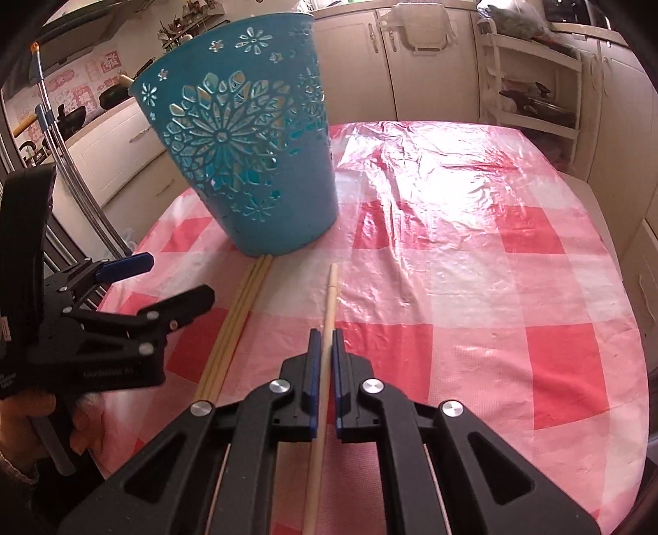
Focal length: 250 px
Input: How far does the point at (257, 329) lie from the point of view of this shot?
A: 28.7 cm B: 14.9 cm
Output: B
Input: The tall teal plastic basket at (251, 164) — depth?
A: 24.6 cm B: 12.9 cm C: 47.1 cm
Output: B
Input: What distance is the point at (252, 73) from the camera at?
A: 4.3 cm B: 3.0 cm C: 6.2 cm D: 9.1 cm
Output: D
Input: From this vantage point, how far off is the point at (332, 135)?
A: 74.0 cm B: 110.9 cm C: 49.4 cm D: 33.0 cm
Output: D
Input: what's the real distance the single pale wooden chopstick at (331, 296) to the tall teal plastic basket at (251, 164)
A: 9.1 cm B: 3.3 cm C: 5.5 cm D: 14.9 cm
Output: A
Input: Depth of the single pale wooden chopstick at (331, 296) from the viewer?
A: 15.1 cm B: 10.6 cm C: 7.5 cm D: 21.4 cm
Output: A
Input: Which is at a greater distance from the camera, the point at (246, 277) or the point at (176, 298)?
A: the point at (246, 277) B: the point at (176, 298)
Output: A
